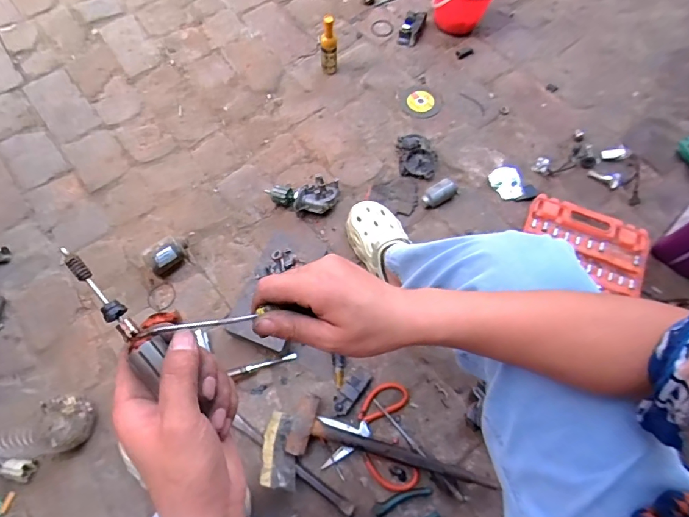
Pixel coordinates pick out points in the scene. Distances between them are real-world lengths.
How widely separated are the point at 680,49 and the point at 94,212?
4.729 feet

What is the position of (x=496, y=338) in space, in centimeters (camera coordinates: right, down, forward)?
(11.7, 6.1, 32.6)

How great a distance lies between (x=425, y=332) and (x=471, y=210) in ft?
2.163

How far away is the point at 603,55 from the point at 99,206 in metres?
1.259

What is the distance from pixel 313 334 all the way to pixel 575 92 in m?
1.049

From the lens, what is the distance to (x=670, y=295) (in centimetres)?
85.3

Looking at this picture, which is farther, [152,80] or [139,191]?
[152,80]

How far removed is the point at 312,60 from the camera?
1.085m

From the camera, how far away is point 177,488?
239 mm

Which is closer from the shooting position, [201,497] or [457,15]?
[201,497]

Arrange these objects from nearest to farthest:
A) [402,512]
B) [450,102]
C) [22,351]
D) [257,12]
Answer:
[402,512] < [22,351] < [450,102] < [257,12]

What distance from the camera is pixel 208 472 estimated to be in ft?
0.813

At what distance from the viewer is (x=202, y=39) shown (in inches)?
43.64

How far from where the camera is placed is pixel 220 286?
2.886ft

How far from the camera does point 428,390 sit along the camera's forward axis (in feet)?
2.627

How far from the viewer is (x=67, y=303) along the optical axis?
848 millimetres

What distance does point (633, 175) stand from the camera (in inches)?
36.32

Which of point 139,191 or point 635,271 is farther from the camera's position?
point 139,191

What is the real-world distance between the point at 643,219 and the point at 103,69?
4.327ft

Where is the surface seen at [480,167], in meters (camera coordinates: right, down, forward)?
(0.308, -0.207, 0.966)

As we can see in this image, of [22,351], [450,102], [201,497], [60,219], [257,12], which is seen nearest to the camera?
[201,497]

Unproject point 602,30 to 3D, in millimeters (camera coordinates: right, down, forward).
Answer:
(669, -590, 1103)

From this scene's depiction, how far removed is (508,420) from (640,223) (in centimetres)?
71.5
